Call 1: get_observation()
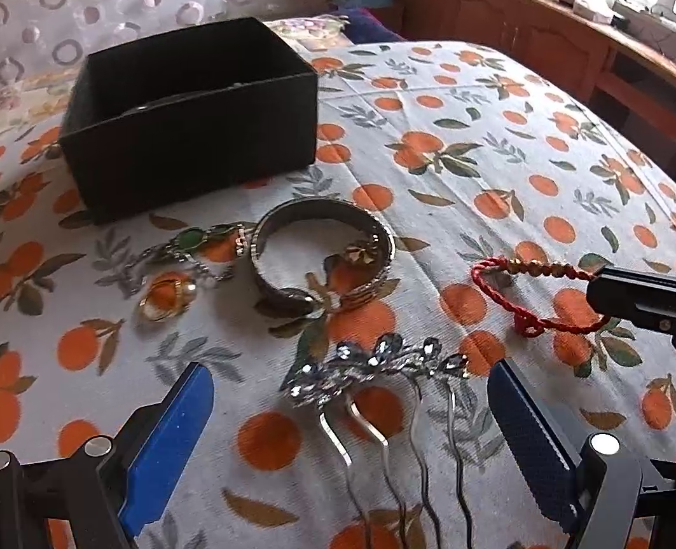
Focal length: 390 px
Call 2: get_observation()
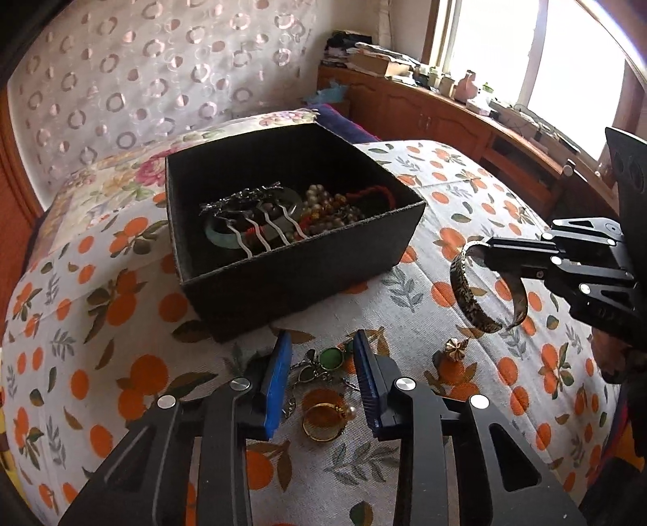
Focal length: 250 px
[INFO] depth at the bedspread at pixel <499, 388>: 4.6 in.
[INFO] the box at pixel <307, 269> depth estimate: 4.4 in.
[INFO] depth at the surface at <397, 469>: 3.6 in.
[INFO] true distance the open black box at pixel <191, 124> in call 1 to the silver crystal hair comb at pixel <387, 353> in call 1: 5.1 in.
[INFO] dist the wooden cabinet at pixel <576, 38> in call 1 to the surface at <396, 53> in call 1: 42.8 in.
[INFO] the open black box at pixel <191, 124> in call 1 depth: 6.2 in.
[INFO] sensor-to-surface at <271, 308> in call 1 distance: 6.1 in.
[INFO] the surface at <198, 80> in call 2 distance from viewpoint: 46.3 in.
